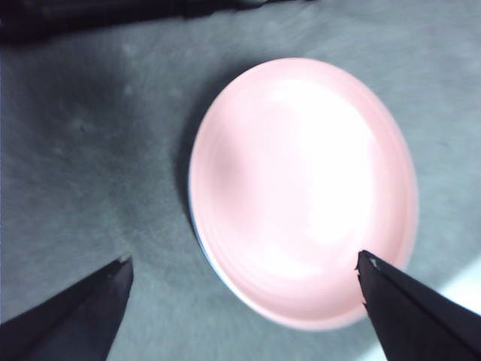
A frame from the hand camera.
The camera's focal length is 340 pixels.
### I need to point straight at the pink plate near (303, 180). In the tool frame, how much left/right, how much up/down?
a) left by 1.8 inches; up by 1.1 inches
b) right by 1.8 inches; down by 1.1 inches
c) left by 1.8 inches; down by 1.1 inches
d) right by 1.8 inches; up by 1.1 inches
b) right by 1.8 inches; down by 1.1 inches

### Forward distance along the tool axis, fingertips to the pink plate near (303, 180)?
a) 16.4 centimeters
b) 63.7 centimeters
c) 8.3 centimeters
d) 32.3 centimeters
a) 16.4 centimeters

